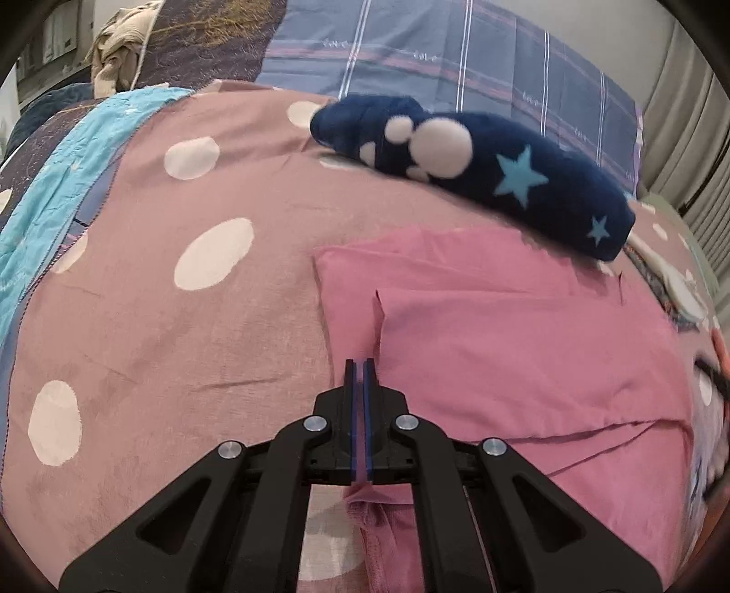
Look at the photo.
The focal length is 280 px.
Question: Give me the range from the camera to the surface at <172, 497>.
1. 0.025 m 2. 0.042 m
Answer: 2

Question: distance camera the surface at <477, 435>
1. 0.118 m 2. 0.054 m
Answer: 1

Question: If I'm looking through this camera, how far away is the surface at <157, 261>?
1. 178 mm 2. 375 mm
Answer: 1

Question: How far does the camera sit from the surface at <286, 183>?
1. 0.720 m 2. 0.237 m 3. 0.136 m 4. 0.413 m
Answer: 2

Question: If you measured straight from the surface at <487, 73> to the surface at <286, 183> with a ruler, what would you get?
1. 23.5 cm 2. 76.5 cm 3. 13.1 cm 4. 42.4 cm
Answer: 2

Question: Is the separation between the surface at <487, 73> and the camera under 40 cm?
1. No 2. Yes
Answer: 1

